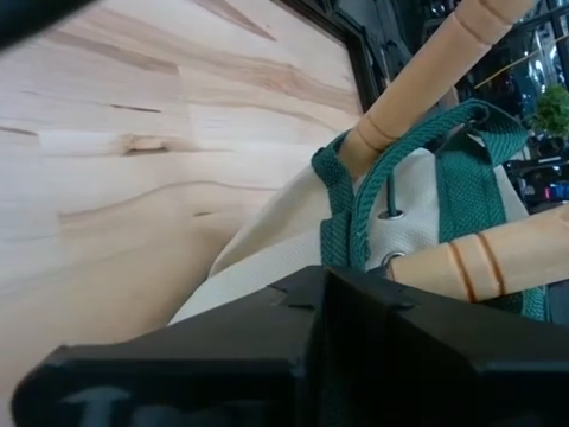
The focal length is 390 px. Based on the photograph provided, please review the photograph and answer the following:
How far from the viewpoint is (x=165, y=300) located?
177 mm

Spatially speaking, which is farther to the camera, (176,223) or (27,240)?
(176,223)

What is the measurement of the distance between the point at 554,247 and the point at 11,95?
0.605 feet

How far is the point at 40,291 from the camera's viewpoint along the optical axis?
13.5 centimetres

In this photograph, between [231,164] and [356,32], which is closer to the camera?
[231,164]

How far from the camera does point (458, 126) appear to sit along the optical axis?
14.2 cm

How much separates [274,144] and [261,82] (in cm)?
4.8

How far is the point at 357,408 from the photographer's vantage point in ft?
0.25

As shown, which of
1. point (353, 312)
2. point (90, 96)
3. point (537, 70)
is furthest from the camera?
point (537, 70)

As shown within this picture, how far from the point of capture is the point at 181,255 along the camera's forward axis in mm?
192

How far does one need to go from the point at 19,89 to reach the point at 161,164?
66 mm

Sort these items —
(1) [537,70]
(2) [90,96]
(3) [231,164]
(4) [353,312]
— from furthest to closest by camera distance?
(1) [537,70], (3) [231,164], (2) [90,96], (4) [353,312]

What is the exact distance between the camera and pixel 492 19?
4.25 inches

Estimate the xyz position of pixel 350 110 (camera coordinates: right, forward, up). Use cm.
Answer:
(7.7, 44.9, 12.0)

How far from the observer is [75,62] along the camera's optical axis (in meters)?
0.17

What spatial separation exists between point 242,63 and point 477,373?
27.1 centimetres

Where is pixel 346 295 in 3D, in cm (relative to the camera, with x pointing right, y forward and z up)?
(1.3, 8.3, -1.8)

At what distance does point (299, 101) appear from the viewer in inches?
13.43

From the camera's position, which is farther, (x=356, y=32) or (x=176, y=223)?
(x=356, y=32)

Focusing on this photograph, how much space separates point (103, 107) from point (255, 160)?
11.0 centimetres

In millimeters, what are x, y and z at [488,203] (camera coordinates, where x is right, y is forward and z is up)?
(72, 133, 4)

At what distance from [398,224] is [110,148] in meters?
0.13

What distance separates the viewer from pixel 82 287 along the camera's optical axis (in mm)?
147
